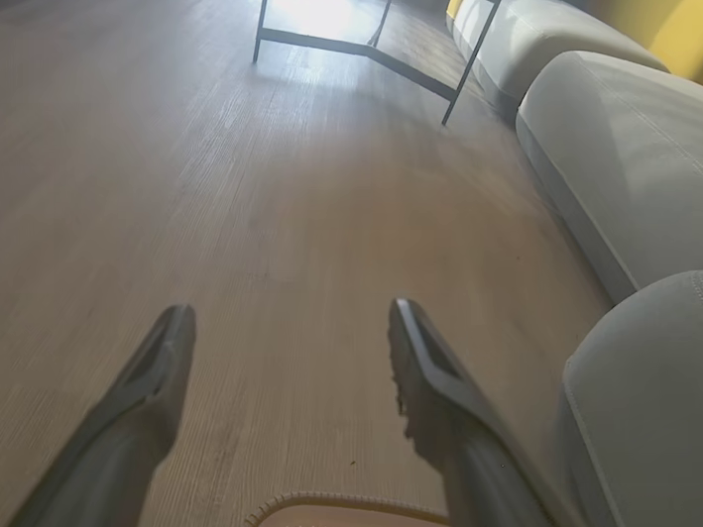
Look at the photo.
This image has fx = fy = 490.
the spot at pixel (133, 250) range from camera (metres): 0.8
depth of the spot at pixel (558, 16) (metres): 1.9
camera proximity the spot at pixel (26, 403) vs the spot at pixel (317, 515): spot at pixel (317, 515)
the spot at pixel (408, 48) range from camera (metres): 2.4
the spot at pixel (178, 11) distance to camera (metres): 2.0
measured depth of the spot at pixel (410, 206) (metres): 1.2
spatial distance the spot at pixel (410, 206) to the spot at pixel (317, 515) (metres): 0.9
